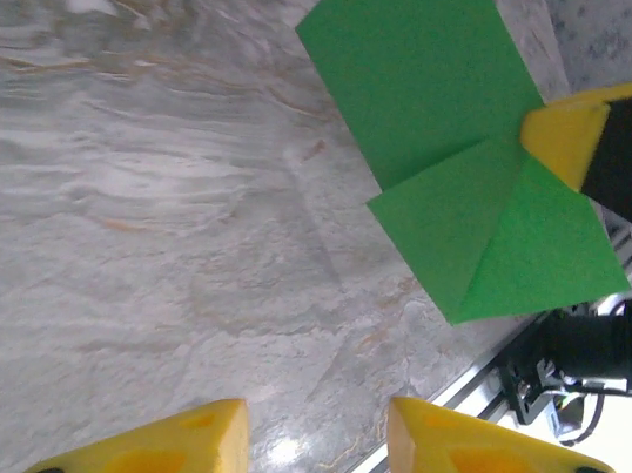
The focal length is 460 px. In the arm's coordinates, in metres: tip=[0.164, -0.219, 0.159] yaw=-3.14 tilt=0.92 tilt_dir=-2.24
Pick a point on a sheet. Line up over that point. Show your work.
Sheet: at (434, 98)
Where the gripper would land: (109, 385)
Offset right in the image ≈ 0.107 m
Offset up in the image ≈ 0.134 m
Image right, in the arm's axes = (cos(yaw), sin(yaw)) = (cos(-3.14), sin(-3.14)) = (-1.000, -0.002)
Image up, in the arm's axes = (-sin(yaw), cos(yaw)) = (0.002, -1.000)
Move = offset right · image right + offset up · image up = 0.107 · (-1.000, -0.002) + 0.134 · (0.002, -1.000) = (-0.107, -0.134) m
Target = tip + move = (0.164, -0.219) + (-0.107, -0.134) = (0.057, -0.353) m
Length of the move = √((-0.107)² + (-0.134)²) = 0.171 m
Lined up already (within 0.02 m)? 0.171 ≥ 0.02, so no
